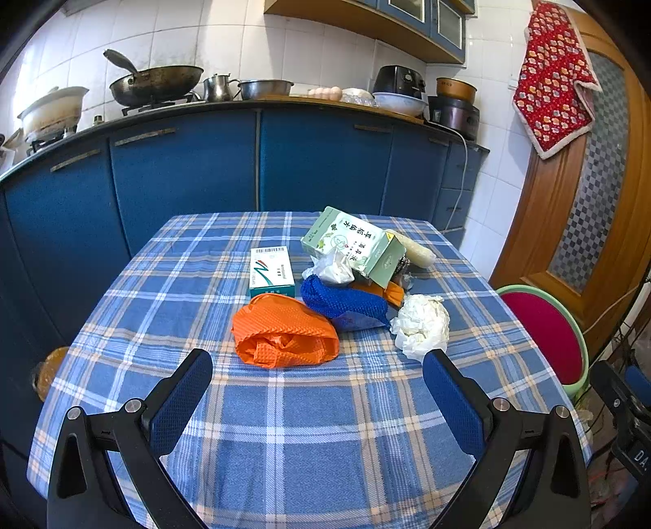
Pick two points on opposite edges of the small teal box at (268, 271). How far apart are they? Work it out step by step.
Actual size ≈ 5.0 cm
Edge pixels: (249, 272), (292, 271)
Apparent size = √((292 − 249)² + (272 − 271)²) = 43 px
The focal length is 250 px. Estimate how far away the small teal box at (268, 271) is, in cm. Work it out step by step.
Depth = focal length × actual size ÷ apparent size = 250 × 5.0 ÷ 43 = 29.1 cm
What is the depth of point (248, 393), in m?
0.179
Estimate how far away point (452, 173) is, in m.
1.012
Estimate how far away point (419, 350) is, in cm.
19.4
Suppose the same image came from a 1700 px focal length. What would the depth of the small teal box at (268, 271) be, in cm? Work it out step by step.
Depth = focal length × actual size ÷ apparent size = 1700 × 5.0 ÷ 43 = 197.7 cm
